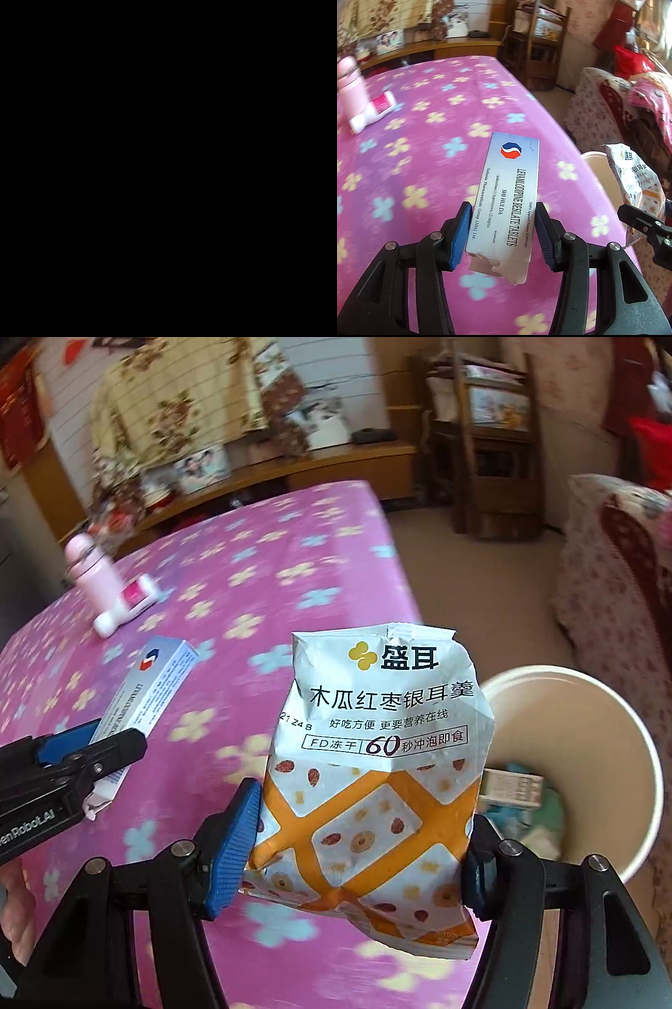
[request] Give me the range from the camera to the surface at column 108, row 657.
[reply] about 38.0 centimeters
[request] What's the range from the camera to the surface at column 449, row 748?
[reply] about 8.6 centimeters
[request] Work out which of the surface at column 247, row 886 and the surface at column 99, row 760 is closer to the camera.
[reply] the surface at column 247, row 886
[request] Give me the range from the camera to the snack packet at column 379, row 740.
[reply] about 9.5 centimeters
